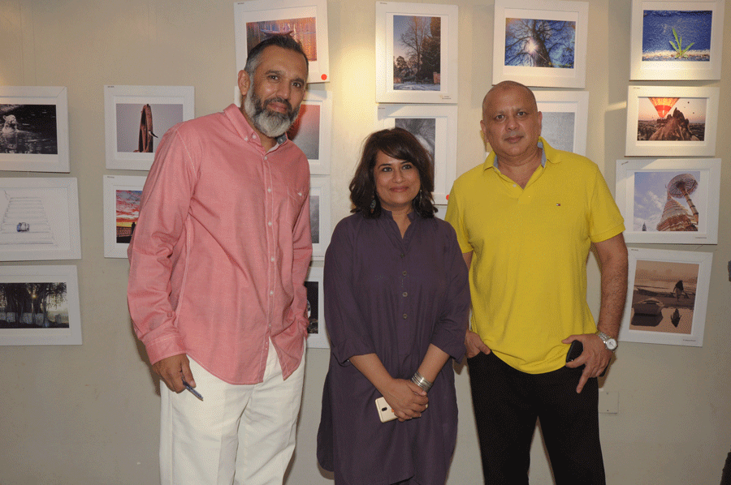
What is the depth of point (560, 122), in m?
2.523
